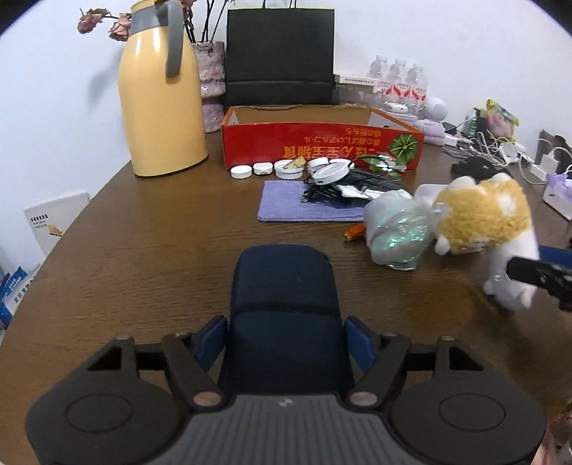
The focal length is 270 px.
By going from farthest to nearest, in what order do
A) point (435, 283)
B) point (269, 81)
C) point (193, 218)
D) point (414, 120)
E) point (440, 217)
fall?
1. point (414, 120)
2. point (269, 81)
3. point (193, 218)
4. point (435, 283)
5. point (440, 217)

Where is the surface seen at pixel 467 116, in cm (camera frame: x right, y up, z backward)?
(62.2, 49.2, -66.4)

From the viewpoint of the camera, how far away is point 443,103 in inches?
23.34

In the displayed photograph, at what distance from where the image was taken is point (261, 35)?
438 millimetres

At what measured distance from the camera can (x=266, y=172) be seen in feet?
1.155

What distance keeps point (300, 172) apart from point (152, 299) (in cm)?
24.8

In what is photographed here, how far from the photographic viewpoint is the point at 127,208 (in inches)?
11.78

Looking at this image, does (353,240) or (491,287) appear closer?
(491,287)

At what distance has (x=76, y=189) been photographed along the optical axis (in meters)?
0.702

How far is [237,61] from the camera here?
1.560 ft

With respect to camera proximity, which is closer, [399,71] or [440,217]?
[440,217]

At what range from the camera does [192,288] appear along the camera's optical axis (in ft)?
0.651

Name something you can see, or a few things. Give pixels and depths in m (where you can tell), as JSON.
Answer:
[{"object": "open red cardboard box", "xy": [321, 142], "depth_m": 0.355}, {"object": "purple cloth", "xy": [296, 207], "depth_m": 0.281}, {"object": "dark navy pouch", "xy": [284, 297], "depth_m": 0.134}, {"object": "yellow thermos", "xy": [161, 89], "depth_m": 0.290}, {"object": "crumpled clear plastic bag", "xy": [395, 229]}]

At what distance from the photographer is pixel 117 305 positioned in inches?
7.10

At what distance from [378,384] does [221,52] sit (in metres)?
0.674

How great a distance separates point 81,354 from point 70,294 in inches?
2.96

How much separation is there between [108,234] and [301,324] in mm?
259

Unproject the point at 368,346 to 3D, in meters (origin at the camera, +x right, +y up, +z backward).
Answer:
(0.033, -0.036, -0.102)
